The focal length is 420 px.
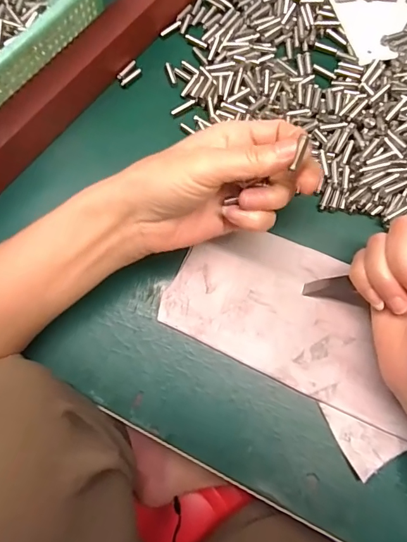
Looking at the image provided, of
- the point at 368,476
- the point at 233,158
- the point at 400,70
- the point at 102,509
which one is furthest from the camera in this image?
the point at 400,70

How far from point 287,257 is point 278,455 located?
0.393 feet

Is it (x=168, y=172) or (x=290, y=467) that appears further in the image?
(x=290, y=467)

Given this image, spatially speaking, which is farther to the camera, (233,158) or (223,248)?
(223,248)

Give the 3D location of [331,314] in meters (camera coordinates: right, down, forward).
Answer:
(0.084, 0.024, 0.283)

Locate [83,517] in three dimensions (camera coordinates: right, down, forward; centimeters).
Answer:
(-5.6, 11.1, 21.8)

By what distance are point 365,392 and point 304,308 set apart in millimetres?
60

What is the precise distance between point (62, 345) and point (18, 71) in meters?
0.19

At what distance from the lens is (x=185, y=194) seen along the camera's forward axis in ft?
0.71

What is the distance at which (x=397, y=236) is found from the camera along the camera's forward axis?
227 millimetres

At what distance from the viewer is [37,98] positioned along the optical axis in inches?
11.12

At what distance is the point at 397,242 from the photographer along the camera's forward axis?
22.6 centimetres

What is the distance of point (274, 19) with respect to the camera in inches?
12.64

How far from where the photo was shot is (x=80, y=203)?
23.4 cm

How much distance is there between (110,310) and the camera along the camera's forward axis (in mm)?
287

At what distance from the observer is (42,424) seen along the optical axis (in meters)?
0.20

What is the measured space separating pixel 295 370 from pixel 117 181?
0.16m

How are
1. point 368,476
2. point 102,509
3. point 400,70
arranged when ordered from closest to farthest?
point 102,509
point 368,476
point 400,70

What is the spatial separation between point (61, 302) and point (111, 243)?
0.162ft

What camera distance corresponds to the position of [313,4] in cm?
32.5

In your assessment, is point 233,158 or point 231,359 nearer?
point 233,158

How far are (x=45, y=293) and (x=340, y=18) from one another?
31.3cm

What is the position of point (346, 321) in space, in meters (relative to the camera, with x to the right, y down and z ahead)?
(0.093, 0.028, 0.281)
